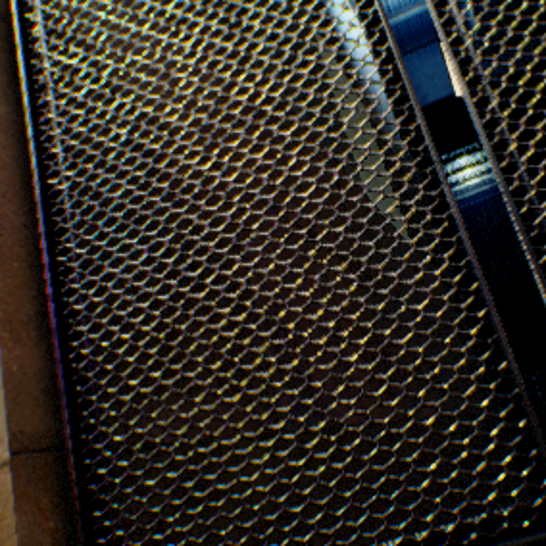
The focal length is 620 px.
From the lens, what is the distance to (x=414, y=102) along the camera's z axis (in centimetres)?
154

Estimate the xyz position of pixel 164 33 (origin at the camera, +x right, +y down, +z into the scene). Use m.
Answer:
(-0.59, -1.38, 3.60)

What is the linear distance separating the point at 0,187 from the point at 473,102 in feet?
4.64

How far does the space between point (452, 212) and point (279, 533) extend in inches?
74.8

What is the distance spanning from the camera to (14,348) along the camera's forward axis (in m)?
1.83

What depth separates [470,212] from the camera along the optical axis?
122 feet

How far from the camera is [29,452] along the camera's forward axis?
5.76 ft

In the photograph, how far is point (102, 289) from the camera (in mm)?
2268

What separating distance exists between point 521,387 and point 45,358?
1332 mm

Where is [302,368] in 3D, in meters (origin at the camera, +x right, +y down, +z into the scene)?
(0.21, 0.56, 3.74)

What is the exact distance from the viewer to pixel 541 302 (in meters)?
55.9

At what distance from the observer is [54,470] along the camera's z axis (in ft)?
5.93

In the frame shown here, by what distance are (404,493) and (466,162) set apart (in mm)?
28426

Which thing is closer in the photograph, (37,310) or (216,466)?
(37,310)

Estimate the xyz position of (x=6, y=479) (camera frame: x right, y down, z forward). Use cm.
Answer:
(-63, 50, 169)

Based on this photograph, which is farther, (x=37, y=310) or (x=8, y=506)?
(x=37, y=310)

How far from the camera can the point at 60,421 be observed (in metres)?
1.88

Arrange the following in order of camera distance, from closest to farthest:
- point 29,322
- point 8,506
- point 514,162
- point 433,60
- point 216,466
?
point 514,162, point 8,506, point 29,322, point 216,466, point 433,60

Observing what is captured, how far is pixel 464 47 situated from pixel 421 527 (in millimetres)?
4319

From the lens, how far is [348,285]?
18.1 feet

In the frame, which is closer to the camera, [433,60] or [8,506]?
[8,506]

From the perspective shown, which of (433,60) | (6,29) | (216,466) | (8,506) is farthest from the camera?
(433,60)

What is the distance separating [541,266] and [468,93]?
48 cm
